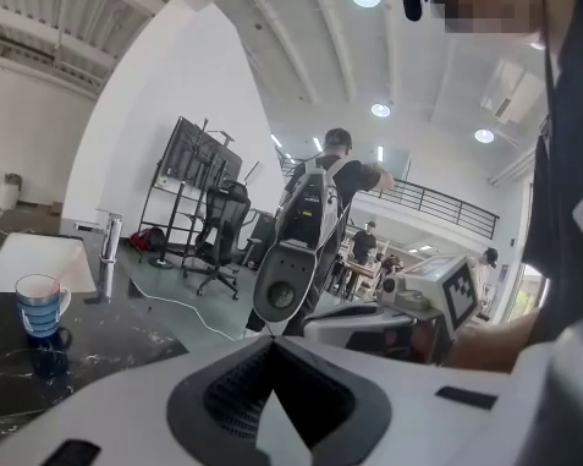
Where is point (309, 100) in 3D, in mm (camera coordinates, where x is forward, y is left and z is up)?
(6401, -811, 5116)

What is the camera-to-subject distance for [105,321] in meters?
0.24

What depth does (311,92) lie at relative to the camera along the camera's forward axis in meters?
6.00

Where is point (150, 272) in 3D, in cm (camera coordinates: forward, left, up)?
(152.0, 141.0, -38.7)

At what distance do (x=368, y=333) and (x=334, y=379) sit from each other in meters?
0.11

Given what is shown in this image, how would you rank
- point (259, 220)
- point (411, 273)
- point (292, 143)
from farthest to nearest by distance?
1. point (292, 143)
2. point (259, 220)
3. point (411, 273)

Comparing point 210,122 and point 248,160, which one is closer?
point 210,122

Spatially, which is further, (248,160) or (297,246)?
(248,160)

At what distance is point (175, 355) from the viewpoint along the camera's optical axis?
0.27 m

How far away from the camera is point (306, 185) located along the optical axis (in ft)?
3.36

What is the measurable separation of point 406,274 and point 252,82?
3897 millimetres

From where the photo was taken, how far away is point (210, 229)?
1.64 meters

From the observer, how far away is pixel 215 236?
1.64 m

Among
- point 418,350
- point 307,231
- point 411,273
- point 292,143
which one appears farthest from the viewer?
point 292,143

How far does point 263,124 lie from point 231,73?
120.1cm

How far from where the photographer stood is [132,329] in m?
0.27

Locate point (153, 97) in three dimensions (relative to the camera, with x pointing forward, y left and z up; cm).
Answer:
(153.2, 154.3, 162.7)

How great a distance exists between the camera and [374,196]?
5.83m

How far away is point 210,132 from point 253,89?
1.41 m

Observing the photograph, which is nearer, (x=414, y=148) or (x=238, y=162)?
(x=238, y=162)

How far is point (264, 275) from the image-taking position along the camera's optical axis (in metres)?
1.06

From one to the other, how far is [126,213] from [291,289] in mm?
2168

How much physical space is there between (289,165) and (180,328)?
8187 millimetres
